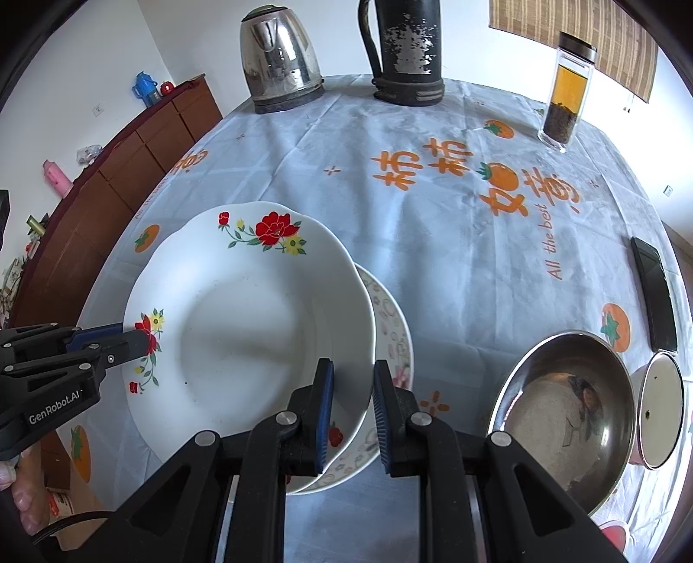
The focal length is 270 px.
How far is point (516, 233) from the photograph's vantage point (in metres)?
0.226

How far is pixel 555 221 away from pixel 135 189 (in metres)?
2.181

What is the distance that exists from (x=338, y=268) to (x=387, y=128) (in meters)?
0.317

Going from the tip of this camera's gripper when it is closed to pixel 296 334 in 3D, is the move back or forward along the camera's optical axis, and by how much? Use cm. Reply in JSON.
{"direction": "forward", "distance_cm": 2.2}

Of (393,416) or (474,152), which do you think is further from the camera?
(474,152)

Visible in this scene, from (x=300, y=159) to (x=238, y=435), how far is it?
13.50 inches

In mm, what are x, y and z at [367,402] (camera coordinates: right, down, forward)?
(8, 45, 108)

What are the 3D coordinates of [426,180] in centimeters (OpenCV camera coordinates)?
(8.8, -13.4, 27.3)

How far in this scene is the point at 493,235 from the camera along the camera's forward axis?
22.9 centimetres

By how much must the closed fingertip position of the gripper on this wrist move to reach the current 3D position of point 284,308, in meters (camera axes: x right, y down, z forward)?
(-0.040, -0.030, 0.027)

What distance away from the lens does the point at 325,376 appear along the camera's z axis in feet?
0.342

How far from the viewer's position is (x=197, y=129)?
1.635 meters

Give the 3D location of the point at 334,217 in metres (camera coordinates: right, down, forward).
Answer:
(-0.015, -0.082, 0.262)

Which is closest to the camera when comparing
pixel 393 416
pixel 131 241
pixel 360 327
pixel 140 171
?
pixel 393 416

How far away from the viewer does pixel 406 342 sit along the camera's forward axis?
15.4 cm

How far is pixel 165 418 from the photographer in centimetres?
13.1

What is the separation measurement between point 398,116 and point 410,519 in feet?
1.650

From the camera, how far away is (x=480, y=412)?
0.163 m

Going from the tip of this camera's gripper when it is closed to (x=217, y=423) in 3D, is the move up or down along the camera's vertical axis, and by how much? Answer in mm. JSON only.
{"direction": "down", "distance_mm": 43}

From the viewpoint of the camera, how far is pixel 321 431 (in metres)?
0.075

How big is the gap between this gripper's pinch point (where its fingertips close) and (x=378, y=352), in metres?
0.039

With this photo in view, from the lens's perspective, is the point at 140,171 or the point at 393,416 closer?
the point at 393,416

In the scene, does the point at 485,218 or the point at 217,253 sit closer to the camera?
the point at 217,253

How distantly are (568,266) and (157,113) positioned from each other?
2.328 meters

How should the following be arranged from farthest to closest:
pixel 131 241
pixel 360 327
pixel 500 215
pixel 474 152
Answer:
pixel 131 241 > pixel 474 152 > pixel 500 215 > pixel 360 327

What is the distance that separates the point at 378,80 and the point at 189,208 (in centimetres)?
39.1

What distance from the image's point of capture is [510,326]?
18.8 centimetres
